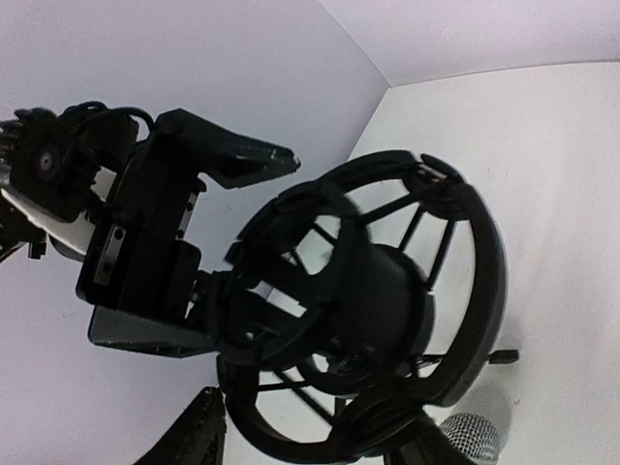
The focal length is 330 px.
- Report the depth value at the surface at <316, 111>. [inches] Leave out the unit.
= 18.9
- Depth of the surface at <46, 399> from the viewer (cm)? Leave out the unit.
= 31.2
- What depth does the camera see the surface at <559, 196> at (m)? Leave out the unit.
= 0.234
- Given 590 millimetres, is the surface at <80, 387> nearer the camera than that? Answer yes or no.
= Yes
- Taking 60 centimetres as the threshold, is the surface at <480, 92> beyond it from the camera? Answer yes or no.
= No
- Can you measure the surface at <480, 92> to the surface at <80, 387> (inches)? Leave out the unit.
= 25.7
